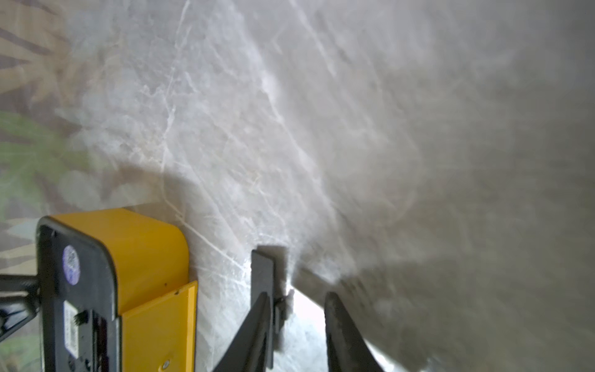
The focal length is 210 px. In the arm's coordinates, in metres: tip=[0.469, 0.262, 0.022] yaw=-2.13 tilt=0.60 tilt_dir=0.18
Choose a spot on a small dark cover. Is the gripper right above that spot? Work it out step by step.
Small dark cover: at (262, 273)
Going straight down, the gripper lands at: (305, 293)
Error right in the picture: about -0.024 m
Error up in the picture: about 0.006 m
Picture right, in the arm's axes = (cos(yaw), sin(yaw)) = (cos(-2.13), sin(-2.13)) = (-0.531, -0.848)
Picture up, in the arm's axes = (-sin(yaw), cos(yaw)) = (0.848, -0.531)
Move = error right * picture right + error up * picture up = -0.024 * (-0.531, -0.848) + 0.006 * (0.848, -0.531) = (0.018, 0.017) m
New position = tip + move = (0.469, 0.262) + (0.018, 0.017) = (0.487, 0.279) m
Length of the move = sqrt(0.018^2 + 0.017^2) = 0.025 m
Lined up (within 0.02 m)? 0.025 >= 0.02, so no
